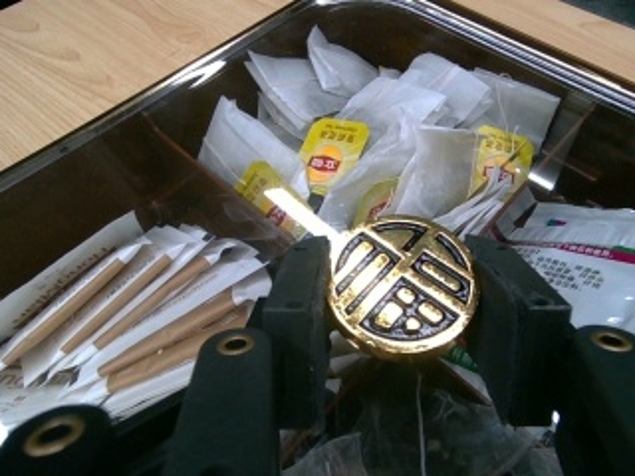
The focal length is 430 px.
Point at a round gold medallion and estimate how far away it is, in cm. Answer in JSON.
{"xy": [403, 292], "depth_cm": 8.9}
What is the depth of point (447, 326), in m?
0.084
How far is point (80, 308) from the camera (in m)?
0.142
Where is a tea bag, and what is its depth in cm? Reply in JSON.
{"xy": [346, 74], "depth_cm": 19.3}
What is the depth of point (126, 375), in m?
0.124
